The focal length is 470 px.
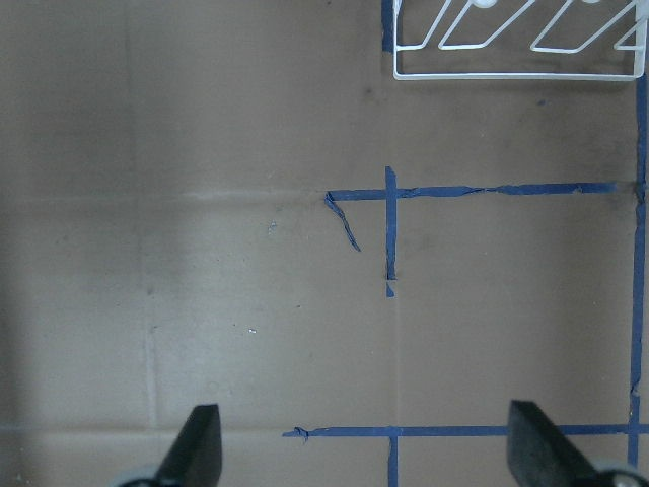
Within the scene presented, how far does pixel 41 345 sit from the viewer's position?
1.593ft

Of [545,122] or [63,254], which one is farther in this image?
[63,254]

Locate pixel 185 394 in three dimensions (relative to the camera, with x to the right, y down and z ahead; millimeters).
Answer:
(-145, 154, 483)

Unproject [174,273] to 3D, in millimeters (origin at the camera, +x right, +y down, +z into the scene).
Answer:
(-152, 30, 474)

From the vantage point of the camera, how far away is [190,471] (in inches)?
4.50

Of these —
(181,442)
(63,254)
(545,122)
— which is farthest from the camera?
(63,254)

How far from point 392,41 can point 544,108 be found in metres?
0.157

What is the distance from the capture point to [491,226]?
45.7 cm

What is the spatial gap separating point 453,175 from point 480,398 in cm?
22.3

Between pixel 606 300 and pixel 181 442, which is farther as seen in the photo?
pixel 606 300

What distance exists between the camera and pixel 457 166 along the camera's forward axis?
454 millimetres

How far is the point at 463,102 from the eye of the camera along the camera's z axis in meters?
0.449

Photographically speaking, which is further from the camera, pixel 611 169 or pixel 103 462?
pixel 103 462

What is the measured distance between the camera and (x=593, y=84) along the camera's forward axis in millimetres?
443

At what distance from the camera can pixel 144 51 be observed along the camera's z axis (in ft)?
1.501

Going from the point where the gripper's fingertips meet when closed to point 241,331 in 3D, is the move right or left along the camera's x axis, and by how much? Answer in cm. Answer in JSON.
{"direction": "left", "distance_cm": 9.7}

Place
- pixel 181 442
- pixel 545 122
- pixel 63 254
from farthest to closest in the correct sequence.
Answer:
1. pixel 63 254
2. pixel 545 122
3. pixel 181 442

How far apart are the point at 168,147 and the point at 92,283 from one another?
158 millimetres

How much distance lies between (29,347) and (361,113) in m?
0.414

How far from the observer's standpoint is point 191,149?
46.3 centimetres

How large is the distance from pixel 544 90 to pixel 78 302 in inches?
19.81

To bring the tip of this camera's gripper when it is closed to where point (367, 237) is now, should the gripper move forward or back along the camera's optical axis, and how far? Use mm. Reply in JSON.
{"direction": "forward", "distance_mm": 303}

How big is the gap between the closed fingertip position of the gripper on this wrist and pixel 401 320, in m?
0.314

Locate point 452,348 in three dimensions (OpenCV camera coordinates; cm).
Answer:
(12.5, 10.4, 46.7)

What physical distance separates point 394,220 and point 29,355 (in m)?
0.400

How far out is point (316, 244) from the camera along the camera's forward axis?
0.466 m

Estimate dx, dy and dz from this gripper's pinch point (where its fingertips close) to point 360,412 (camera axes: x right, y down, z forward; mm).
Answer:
(22, 113, 316)
